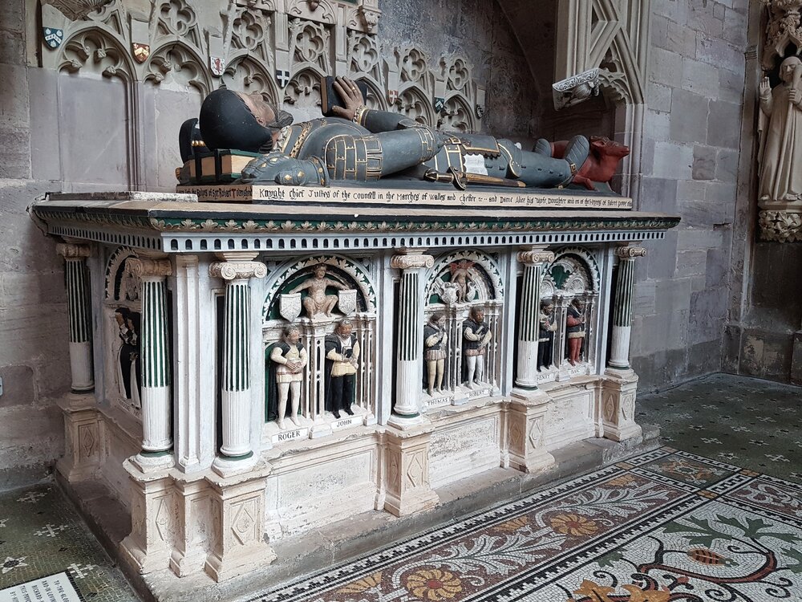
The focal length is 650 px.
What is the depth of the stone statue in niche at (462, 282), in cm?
386.5
